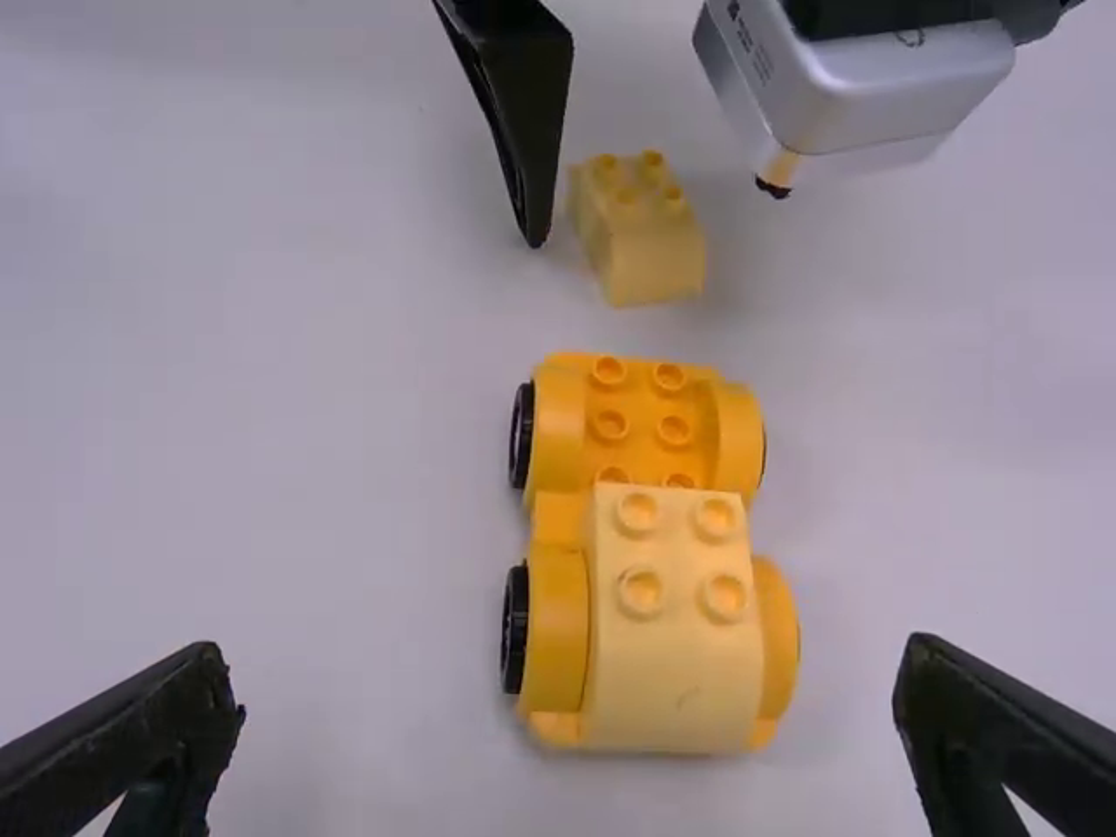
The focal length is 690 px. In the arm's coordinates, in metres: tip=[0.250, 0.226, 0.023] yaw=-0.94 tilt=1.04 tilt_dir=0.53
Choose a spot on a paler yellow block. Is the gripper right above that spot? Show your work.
Paler yellow block: at (672, 670)
Going straight down, the gripper lands at: (524, 735)
Error right in the picture ≈ 0.025 m
Error up in the picture ≈ 0.009 m
Picture right, in the arm's axes = (cos(yaw), sin(yaw)) = (cos(-0.94), sin(-0.94)) = (0.590, -0.808)
Picture up, in the arm's axes = (-sin(yaw), cos(yaw)) = (0.808, 0.590)
Move = error right × picture right + error up × picture up = 0.025 × (0.590, -0.808) + 0.009 × (0.808, 0.590) = (0.022, -0.015) m
New position = tip + move = (0.250, 0.226) + (0.022, -0.015) = (0.272, 0.211) m
Distance to move = √(0.022² + (-0.015)²) = 0.027 m
Lined up (within 0.02 m)? 0.027 ≥ 0.02, so no
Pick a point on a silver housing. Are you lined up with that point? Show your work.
Silver housing: at (855, 89)
Going straight down, the gripper lands at: (524, 735)
Error right in the picture ≈ 0.042 m
Error up in the picture ≈ 0.085 m
Picture right, in the arm's axes = (cos(yaw), sin(yaw)) = (cos(-0.94), sin(-0.94)) = (0.590, -0.808)
Picture up, in the arm's axes = (-sin(yaw), cos(yaw)) = (0.808, 0.590)
Move = error right × picture right + error up × picture up = 0.042 × (0.590, -0.808) + 0.085 × (0.808, 0.590) = (0.093, 0.016) m
New position = tip + move = (0.250, 0.226) + (0.093, 0.016) = (0.343, 0.242) m
Distance to move = √(0.093² + 0.016²) = 0.094 m
Lined up (within 0.02 m)? 0.094 ≥ 0.02, so no
